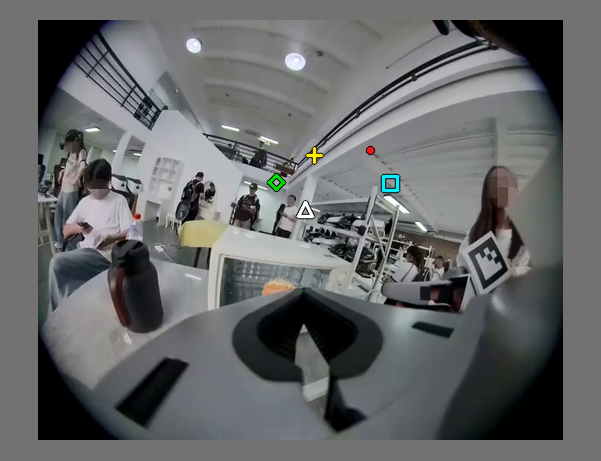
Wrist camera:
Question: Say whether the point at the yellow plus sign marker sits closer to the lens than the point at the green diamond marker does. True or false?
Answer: true

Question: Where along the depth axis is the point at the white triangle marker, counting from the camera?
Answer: 321 cm

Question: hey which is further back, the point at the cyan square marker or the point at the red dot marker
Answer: the point at the cyan square marker

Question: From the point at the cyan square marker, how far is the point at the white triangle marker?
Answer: 218 cm

